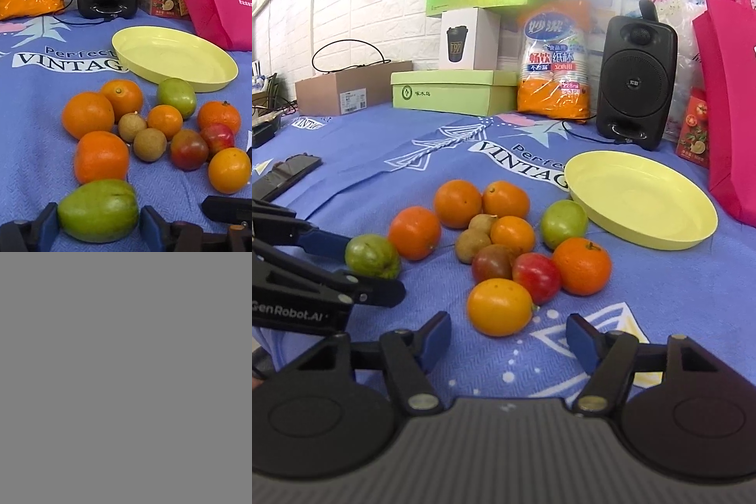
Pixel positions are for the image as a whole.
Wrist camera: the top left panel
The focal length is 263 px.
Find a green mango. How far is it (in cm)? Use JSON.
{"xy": [98, 210], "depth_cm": 13.6}
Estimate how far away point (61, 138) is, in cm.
21.6
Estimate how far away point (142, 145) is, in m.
0.20
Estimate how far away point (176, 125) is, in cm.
20.8
